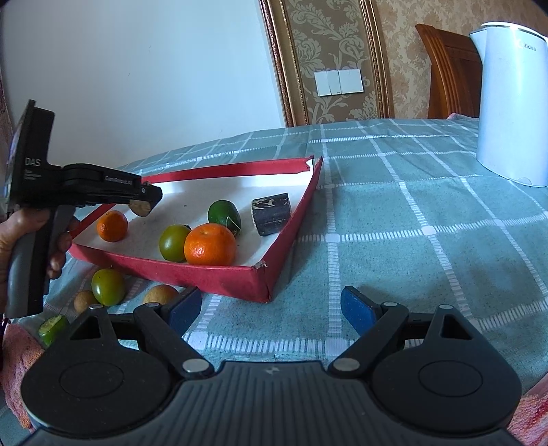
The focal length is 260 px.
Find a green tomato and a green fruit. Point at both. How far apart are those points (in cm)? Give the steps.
Green tomato: pixel (107, 282), depth ≈ 18.8 cm
Green fruit: pixel (223, 212), depth ≈ 24.4 cm
Gap in the image plane ≈ 11.6 cm
Depth gap = 24.4 - 18.8 = 5.6 cm
Straight-line distance = √(gap in the image plane² + depth gap²) = √(11.6² + 5.6²) = 12.9 cm
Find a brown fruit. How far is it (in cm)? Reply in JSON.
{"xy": [84, 299], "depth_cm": 18.1}
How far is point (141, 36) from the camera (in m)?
0.661
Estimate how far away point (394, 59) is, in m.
0.773
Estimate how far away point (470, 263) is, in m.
0.156
